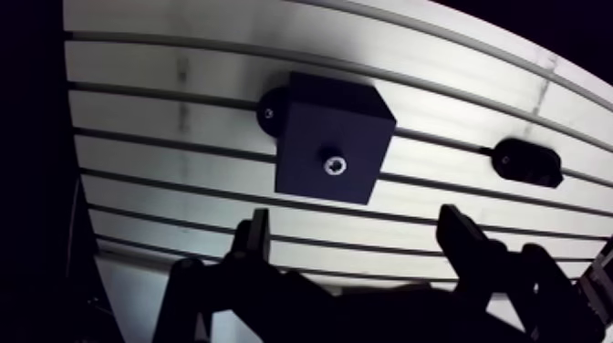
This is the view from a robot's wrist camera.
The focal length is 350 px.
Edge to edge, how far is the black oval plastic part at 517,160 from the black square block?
0.150 m.
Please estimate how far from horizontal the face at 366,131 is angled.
1°.
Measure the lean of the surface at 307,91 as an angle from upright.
0°.
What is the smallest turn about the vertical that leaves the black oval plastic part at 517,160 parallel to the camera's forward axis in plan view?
88°.
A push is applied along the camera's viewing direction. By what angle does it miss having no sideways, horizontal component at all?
33°.
